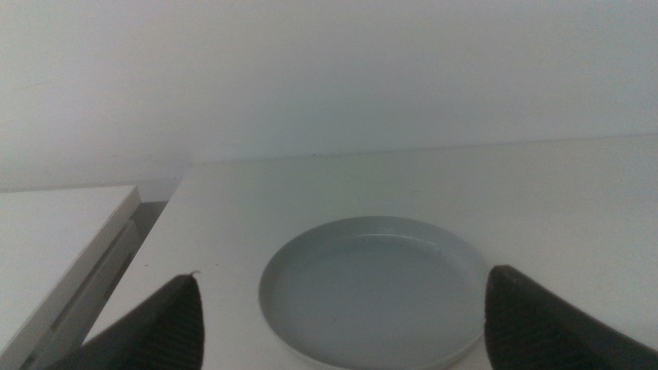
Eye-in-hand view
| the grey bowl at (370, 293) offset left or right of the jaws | 29 mm right |
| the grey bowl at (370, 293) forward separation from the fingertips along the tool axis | 214 mm |
